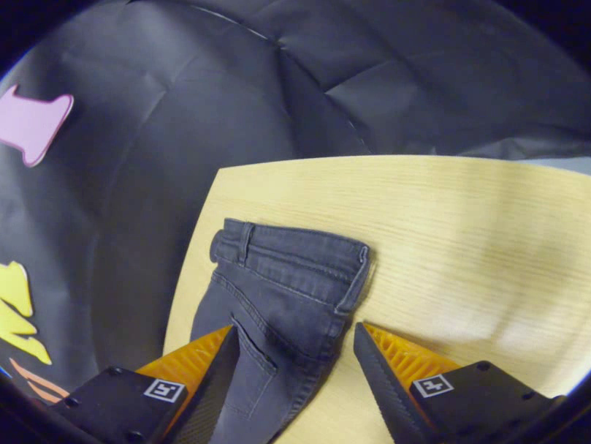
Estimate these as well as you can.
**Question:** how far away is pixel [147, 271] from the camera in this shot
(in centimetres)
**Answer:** Approx. 40.4 centimetres.

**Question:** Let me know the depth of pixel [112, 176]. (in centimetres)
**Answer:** Approx. 33.9 centimetres.

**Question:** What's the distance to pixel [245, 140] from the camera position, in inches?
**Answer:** Approx. 19.7 inches.

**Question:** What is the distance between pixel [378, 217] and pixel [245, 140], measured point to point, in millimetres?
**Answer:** Approx. 433 millimetres.

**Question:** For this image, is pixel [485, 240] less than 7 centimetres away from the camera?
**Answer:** No.

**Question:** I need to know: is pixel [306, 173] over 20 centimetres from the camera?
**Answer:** Yes.

